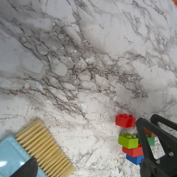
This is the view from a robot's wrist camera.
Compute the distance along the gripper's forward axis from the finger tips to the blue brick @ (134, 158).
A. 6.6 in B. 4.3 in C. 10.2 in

B. 4.3 in

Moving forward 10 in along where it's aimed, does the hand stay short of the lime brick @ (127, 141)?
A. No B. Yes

A. No

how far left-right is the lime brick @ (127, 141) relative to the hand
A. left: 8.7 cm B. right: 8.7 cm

B. right: 8.7 cm

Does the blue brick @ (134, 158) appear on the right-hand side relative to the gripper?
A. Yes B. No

A. Yes

